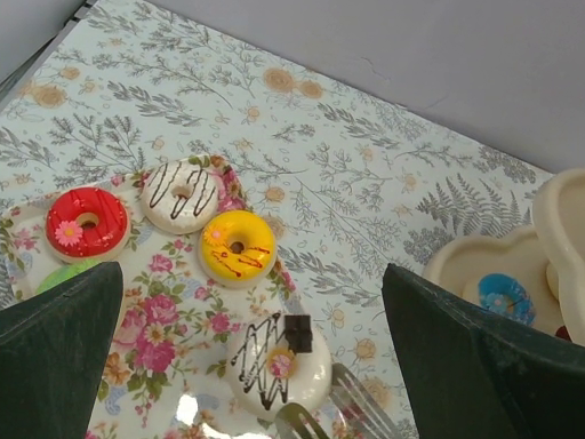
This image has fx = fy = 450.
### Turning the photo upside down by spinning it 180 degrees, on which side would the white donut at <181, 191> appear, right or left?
Right.

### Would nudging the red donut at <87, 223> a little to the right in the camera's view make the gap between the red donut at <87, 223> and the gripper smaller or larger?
Smaller.

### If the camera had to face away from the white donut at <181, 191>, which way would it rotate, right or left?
Right.

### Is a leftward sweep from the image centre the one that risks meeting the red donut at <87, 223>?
Yes.

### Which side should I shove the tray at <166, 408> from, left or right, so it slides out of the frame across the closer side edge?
Right.

